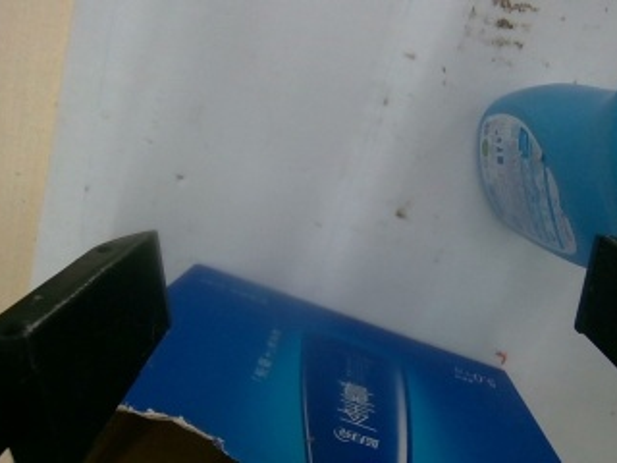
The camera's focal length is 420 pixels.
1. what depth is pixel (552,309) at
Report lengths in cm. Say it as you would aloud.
Thirty centimetres.
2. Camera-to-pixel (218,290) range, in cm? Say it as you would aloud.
Twenty-eight centimetres.
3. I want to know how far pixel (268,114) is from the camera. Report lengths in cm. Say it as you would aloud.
Twenty-eight centimetres.
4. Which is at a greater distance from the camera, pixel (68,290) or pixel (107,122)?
Pixel (107,122).
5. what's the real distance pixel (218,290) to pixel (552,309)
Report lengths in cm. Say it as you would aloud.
Twenty-four centimetres.
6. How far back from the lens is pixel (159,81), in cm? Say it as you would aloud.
Twenty-eight centimetres.
